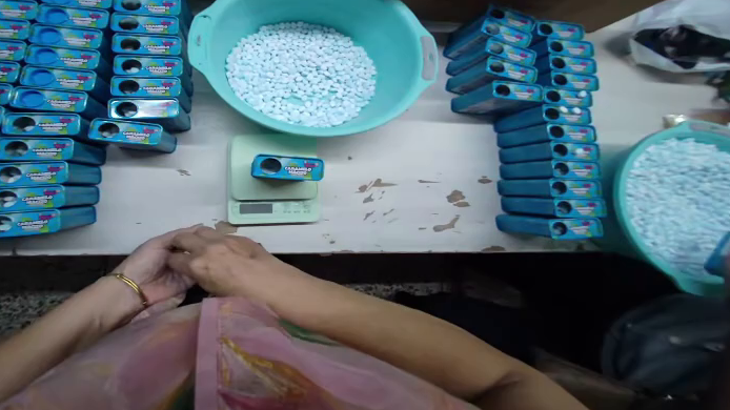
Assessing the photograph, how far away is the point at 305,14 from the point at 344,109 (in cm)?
22.0

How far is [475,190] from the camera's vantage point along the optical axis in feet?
2.06

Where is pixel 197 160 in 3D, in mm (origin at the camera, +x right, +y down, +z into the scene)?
(-247, -85, 455)

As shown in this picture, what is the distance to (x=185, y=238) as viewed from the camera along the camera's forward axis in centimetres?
30.0

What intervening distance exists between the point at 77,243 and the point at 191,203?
17.3cm

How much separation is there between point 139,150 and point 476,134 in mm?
561

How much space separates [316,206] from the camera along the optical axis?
0.51 metres

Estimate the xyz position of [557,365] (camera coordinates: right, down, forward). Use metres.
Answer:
(0.340, 0.383, 0.818)

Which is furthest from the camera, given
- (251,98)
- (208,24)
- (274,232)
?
(274,232)

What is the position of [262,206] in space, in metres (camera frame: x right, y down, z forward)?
(-0.148, 0.005, 0.478)

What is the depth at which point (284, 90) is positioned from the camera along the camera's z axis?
0.48 m

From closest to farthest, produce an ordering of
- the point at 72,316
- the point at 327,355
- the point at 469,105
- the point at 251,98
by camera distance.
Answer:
the point at 327,355 < the point at 72,316 < the point at 251,98 < the point at 469,105

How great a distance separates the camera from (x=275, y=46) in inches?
18.22

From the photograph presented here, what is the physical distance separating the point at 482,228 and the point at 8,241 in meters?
0.71

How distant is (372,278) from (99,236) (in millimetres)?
1116

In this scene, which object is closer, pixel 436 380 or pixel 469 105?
pixel 436 380

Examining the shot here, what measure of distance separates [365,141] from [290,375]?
0.44m

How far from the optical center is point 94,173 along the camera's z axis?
0.39 metres

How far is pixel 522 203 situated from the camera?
2.012ft

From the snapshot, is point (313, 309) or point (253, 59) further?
point (253, 59)

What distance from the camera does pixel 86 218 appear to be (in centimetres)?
39.7

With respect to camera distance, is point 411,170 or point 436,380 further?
point 411,170

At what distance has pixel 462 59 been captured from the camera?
555 mm
